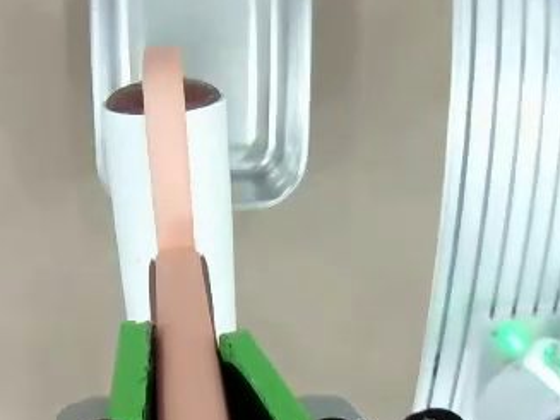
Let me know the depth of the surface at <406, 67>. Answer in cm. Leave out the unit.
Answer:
43.3
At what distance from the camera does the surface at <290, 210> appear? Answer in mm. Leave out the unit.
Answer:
450
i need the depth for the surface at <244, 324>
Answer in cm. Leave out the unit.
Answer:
47.0
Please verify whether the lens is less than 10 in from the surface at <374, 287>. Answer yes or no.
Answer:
No.
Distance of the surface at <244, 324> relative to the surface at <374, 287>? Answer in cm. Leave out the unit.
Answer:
10.5
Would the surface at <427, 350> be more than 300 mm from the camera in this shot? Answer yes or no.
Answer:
Yes.
